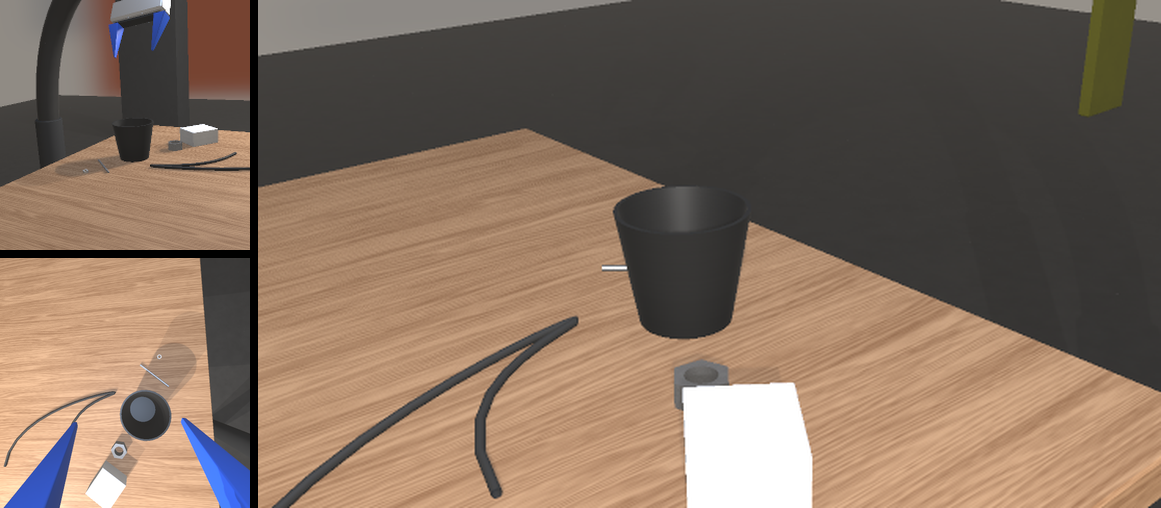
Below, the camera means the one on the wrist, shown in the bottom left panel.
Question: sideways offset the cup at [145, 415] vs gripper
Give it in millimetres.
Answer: right: 62 mm

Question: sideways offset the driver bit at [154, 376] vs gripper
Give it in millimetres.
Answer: right: 84 mm

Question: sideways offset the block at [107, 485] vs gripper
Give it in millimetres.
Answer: left: 28 mm

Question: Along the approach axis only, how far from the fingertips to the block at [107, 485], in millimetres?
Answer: 70 mm

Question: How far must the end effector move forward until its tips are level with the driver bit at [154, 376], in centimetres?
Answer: 21.1 cm

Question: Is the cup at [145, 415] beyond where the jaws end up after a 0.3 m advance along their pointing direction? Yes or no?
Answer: no

